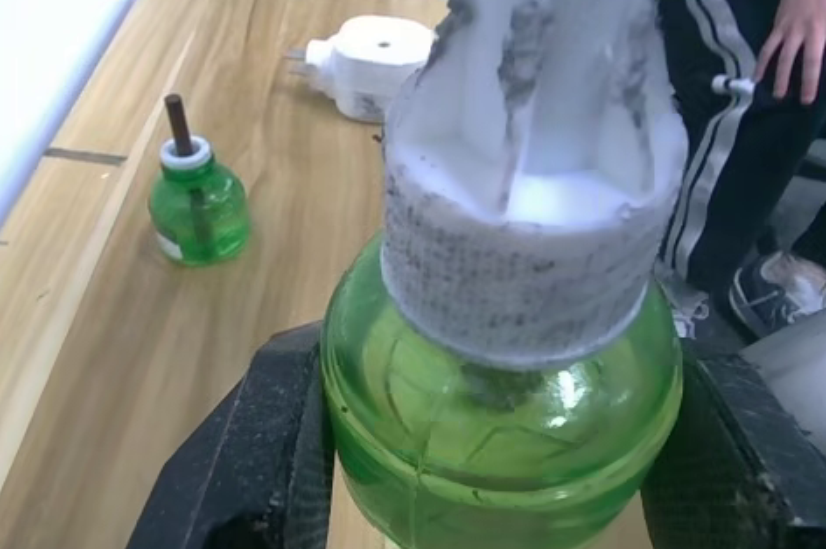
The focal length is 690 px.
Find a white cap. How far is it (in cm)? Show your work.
Pixel: (539, 266)
Edges: (385, 130), (683, 130)
Size in the image = 683 - 385 = 298 px
True size ~ 2.6 cm
Depth = focal length * true size / size in the image = 690 * 2.6 / 298 = 6.0 cm
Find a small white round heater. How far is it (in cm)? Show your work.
Pixel: (375, 65)
Edges: (330, 96), (387, 16)
Size in the image = sqrt((387 - 330)**2 + (96 - 16)**2) = 98 px
True size ~ 5.6 cm
Depth = focal length * true size / size in the image = 690 * 5.6 / 98 = 39.4 cm
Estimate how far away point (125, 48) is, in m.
0.438
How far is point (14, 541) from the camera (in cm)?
22.6
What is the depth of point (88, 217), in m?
0.329
